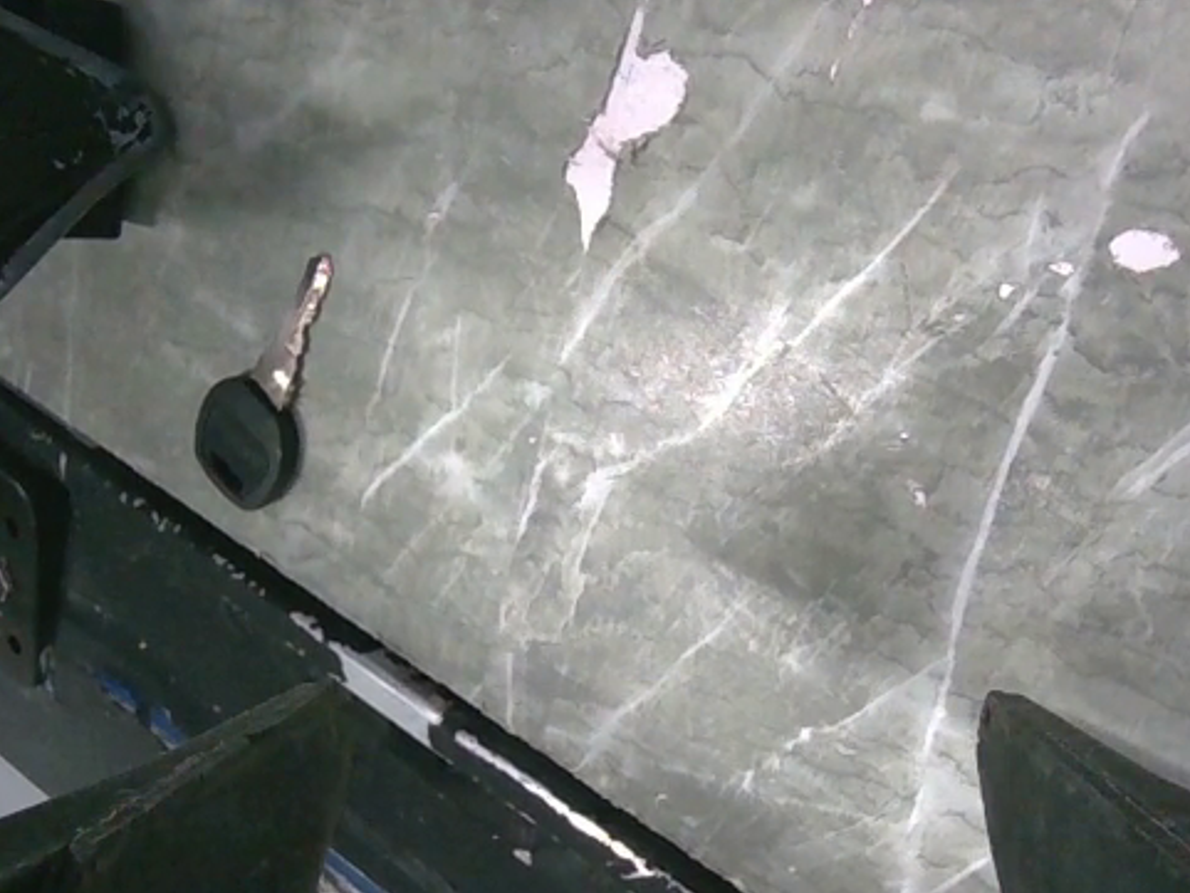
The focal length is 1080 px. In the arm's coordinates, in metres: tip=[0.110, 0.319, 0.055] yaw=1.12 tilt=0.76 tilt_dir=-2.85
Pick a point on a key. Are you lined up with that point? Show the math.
Key: at (246, 434)
Where the gripper would land, going straight down: (801, 616)
Offset right in the picture ~ -0.132 m
Offset up in the picture ~ 0.020 m
Picture right, in the arm's axes = (cos(yaw), sin(yaw)) = (cos(1.12), sin(1.12)) = (0.436, 0.900)
Picture up, in the arm's axes = (-sin(yaw), cos(yaw)) = (-0.900, 0.436)
Move = offset right * picture right + offset up * picture up = -0.132 * (0.436, 0.900) + 0.020 * (-0.900, 0.436) = (-0.076, -0.110) m
Goal = tip + move = (0.110, 0.319) + (-0.076, -0.110) = (0.034, 0.209) m
Distance to move = sqrt((-0.076)**2 + (-0.110)**2) = 0.134 m
Lined up (within 0.02 m)? 0.134 >= 0.02, so no
